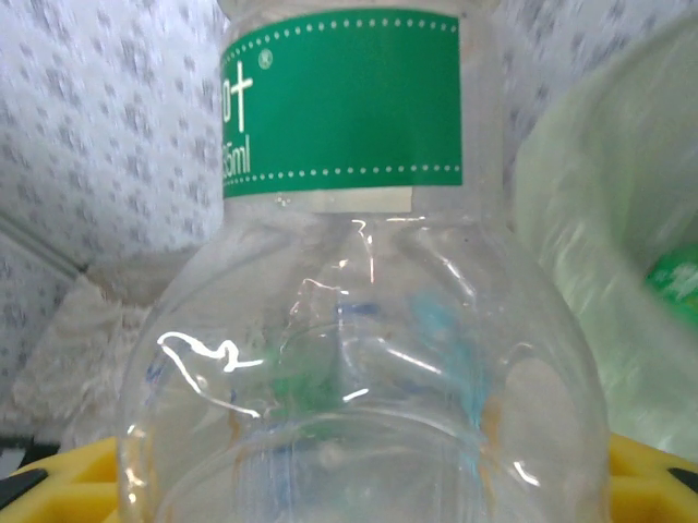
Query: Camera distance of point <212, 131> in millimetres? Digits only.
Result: 524
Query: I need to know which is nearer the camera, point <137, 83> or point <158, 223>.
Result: point <137, 83>
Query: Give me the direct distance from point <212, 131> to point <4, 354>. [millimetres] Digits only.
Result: 546
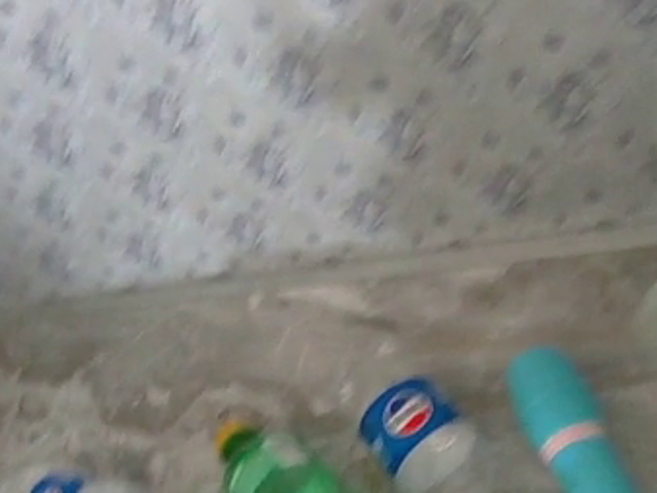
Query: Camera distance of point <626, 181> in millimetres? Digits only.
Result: 529
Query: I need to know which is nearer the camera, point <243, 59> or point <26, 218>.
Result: point <243, 59>
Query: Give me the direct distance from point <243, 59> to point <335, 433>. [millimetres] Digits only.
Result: 265
